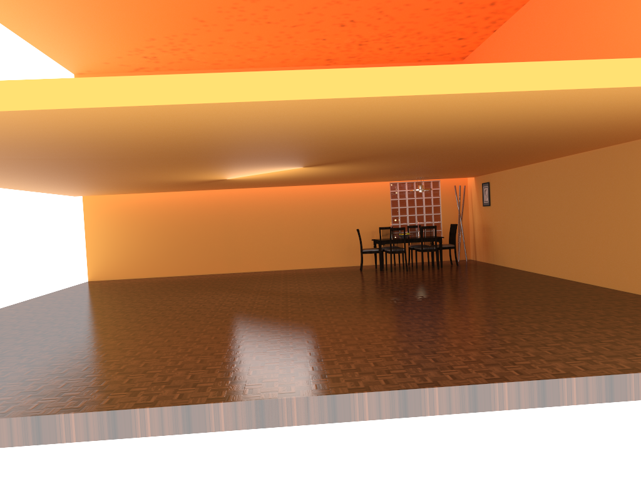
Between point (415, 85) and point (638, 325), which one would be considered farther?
point (638, 325)

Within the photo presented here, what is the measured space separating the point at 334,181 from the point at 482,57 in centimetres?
368

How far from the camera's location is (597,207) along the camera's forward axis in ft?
22.8

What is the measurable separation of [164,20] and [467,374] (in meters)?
7.37

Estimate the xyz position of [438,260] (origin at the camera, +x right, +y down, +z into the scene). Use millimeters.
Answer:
(2235, 385, 10516)

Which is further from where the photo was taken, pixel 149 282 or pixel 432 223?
pixel 432 223

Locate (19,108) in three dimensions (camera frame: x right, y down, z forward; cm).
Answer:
(-167, -73, 307)

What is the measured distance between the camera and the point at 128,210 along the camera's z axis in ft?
37.3

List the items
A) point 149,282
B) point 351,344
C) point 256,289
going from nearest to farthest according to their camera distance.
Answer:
point 351,344, point 256,289, point 149,282

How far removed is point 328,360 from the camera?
13.2 feet

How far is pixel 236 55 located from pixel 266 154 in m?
5.59

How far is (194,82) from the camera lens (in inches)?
123

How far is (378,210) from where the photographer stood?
1169 centimetres

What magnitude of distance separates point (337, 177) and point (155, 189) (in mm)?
3331

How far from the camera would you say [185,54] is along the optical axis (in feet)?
33.8

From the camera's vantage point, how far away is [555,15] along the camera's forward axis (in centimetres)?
772

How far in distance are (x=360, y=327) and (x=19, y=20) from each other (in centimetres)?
701

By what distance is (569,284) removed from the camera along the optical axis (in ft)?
23.9

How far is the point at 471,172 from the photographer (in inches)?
389

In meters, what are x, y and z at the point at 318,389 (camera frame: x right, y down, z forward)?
(-0.01, 0.90, 3.35)

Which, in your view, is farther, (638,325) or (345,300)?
(345,300)

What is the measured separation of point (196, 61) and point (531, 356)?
8983 millimetres

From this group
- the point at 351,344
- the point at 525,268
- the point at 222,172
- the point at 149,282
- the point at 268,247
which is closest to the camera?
the point at 351,344
